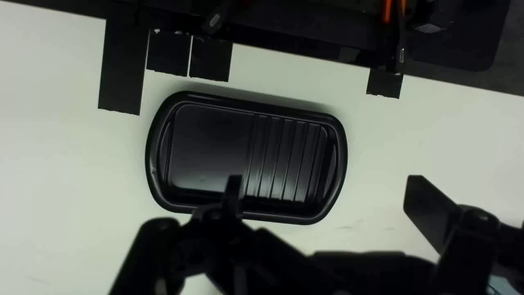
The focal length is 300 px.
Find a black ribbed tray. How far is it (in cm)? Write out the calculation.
Position in the image: (219, 137)
Edges: (146, 146), (344, 175)
Size in the image = √((344 − 146)² + (175 − 146)²) = 200 px
True size ≈ 26.1 cm
Depth = focal length × true size / size in the image = 300 × 26.1 / 200 = 39.1 cm
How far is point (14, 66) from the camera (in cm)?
35.0
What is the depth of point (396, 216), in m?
0.460
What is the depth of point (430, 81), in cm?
42.1
